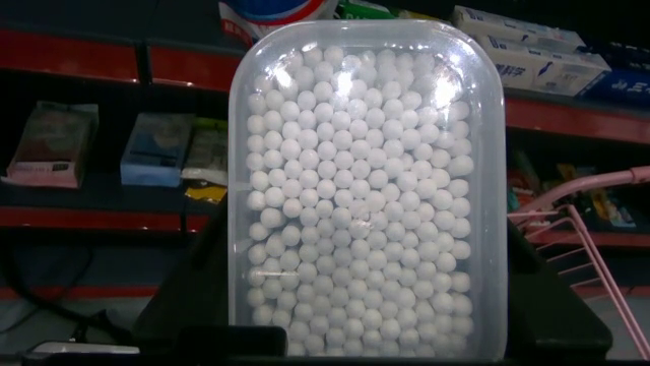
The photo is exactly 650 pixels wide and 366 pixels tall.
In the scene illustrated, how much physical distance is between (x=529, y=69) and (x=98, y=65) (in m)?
0.53

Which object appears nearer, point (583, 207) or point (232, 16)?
point (232, 16)

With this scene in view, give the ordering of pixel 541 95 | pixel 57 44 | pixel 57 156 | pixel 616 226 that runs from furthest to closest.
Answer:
1. pixel 616 226
2. pixel 57 156
3. pixel 541 95
4. pixel 57 44

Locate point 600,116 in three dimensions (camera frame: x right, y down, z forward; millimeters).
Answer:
(427, -102, 501)

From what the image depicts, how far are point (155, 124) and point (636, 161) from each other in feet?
4.78

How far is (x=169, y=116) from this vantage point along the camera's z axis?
78.3cm

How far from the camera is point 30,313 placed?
0.99m

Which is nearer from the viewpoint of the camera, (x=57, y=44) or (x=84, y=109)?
(x=57, y=44)

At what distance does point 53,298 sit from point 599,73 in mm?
1344

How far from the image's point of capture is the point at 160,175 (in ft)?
2.35

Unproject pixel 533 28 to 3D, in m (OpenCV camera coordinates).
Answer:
(0.310, -0.225, 0.479)

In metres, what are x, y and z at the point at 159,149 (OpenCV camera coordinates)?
(-0.359, -0.073, 0.733)

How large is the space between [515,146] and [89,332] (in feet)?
4.61

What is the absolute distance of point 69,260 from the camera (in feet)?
3.19

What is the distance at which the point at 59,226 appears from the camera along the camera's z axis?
692 millimetres

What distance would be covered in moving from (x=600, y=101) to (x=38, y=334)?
146.4cm

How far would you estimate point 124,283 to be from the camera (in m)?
0.98

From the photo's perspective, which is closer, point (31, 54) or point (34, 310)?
point (31, 54)

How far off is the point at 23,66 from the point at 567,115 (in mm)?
695

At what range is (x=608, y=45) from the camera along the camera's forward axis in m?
0.51

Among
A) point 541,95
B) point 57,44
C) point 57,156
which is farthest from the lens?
point 57,156

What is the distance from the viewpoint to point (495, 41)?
1.425ft

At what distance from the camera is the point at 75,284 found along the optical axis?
0.95 meters
